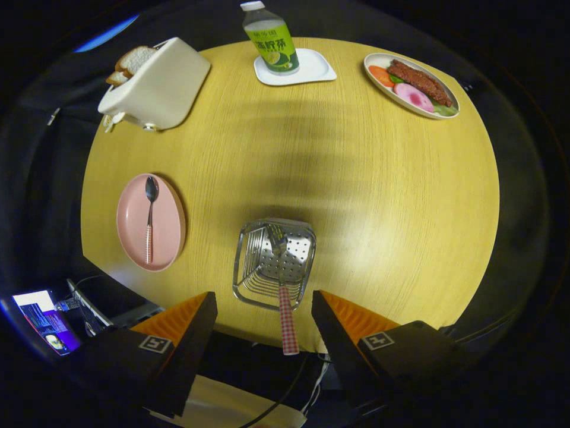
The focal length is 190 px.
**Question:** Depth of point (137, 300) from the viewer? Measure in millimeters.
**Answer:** 1067 mm

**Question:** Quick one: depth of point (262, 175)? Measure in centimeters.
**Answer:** 28.4 cm

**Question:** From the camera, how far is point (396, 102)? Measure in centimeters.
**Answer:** 23.0 cm

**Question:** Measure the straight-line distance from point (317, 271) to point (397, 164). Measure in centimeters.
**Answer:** 21.2 cm

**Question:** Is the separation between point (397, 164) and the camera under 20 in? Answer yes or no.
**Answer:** yes

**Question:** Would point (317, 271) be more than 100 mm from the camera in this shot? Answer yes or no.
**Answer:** yes

